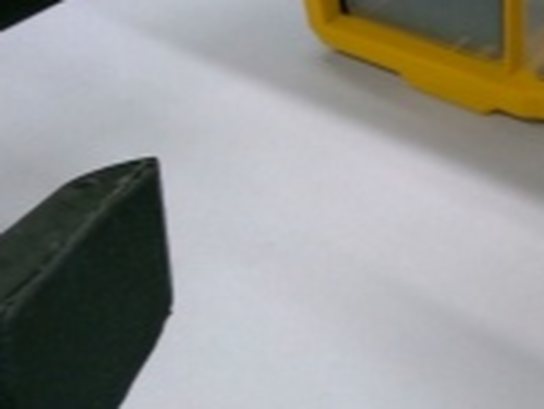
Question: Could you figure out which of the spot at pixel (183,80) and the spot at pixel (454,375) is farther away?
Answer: spot at pixel (183,80)

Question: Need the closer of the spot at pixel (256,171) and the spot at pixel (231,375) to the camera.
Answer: spot at pixel (231,375)

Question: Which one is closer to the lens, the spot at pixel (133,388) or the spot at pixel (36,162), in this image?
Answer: spot at pixel (133,388)

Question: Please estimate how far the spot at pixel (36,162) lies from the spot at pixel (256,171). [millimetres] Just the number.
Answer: 129

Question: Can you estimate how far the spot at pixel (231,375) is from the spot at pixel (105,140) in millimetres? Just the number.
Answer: 184

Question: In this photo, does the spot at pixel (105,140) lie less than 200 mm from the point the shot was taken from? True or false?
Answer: false

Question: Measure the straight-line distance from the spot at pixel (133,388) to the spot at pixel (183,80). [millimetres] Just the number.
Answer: 212

